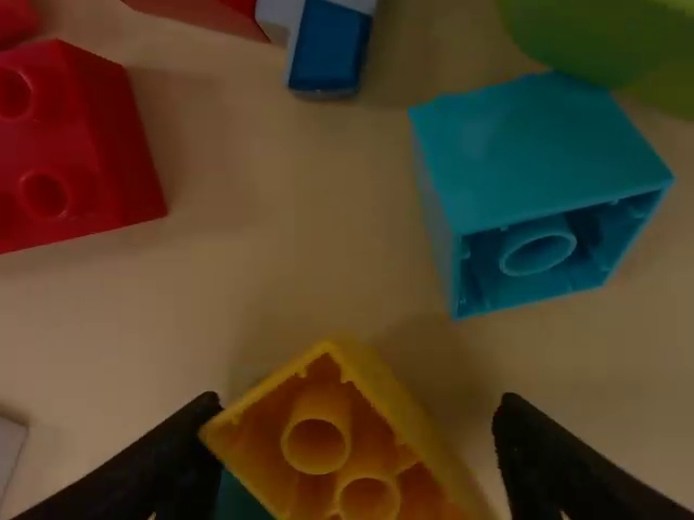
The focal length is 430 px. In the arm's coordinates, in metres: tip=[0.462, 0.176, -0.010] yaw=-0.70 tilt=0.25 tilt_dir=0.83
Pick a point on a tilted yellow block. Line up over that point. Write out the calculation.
Tilted yellow block: at (374, 428)
Spot straight below the gripper: (358, 417)
Gap right in the image ~ 0.003 m
Gap up in the image ~ 0.003 m
Image right, in the arm's axes = (cos(yaw), sin(yaw)) = (cos(-0.70), sin(-0.70)) = (0.765, -0.644)
Image up, in the arm's axes = (-sin(yaw), cos(yaw)) = (0.644, 0.765)
Move = gap right * image right + gap up * image up = 0.003 * (0.765, -0.644) + 0.003 * (0.644, 0.765) = (0.004, 0.000) m
New position = tip + move = (0.462, 0.176) + (0.004, 0.000) = (0.466, 0.176) m
Length of the move = sqrt(0.004**2 + 0.000**2) = 0.004 m
Lined up before moving (within 0.02 m)? 0.004 < 0.02, so yes
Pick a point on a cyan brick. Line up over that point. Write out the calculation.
Cyan brick: at (532, 152)
Spot straight below the gripper: (358, 417)
Gap right in the image ~ 0.028 m
Gap up in the image ~ 0.057 m
Image right, in the arm's axes = (cos(yaw), sin(yaw)) = (cos(-0.70), sin(-0.70)) = (0.765, -0.644)
Image up, in the arm's axes = (-sin(yaw), cos(yaw)) = (0.644, 0.765)
Move = gap right * image right + gap up * image up = 0.028 * (0.765, -0.644) + 0.057 * (0.644, 0.765) = (0.058, 0.026) m
New position = tip + move = (0.462, 0.176) + (0.058, 0.026) = (0.520, 0.202) m
Length of the move = sqrt(0.058**2 + 0.026**2) = 0.064 m
Lined up before moving (within 0.02 m)? 0.064 >= 0.02, so no
